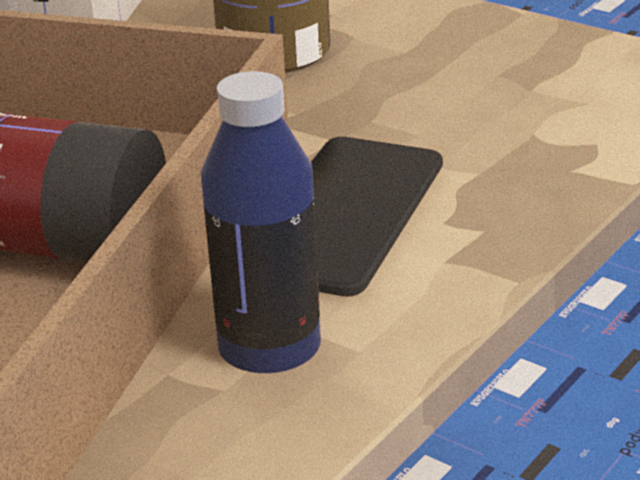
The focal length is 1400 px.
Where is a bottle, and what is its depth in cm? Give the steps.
Position in the image: (260, 231)
Opposite edges: (250, 72), (268, 373)
Size in pixels = sqrt((268 - 250)^2 + (373 - 72)^2) = 302 px
True size: about 15.1 cm
Depth = focal length * true size / size in pixels = 1400 * 15.1 / 302 = 70.0 cm
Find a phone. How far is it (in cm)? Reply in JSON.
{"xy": [364, 206], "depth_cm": 81.1}
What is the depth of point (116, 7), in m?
1.047
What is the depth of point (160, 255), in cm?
71.2
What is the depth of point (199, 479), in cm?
63.2
